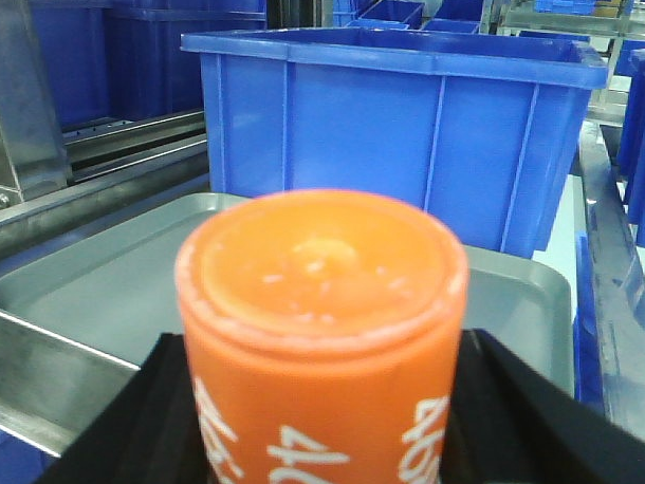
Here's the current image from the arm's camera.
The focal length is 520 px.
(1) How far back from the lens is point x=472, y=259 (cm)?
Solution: The range from the camera to point x=472, y=259 is 43.8 cm.
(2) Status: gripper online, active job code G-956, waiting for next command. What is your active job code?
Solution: My active job code is G-956.
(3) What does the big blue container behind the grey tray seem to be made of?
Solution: It seems to be made of plastic.
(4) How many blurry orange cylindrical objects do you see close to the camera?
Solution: There is one blurry orange cylindrical object close to the camera.
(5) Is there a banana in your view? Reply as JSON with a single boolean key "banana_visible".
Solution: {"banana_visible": false}
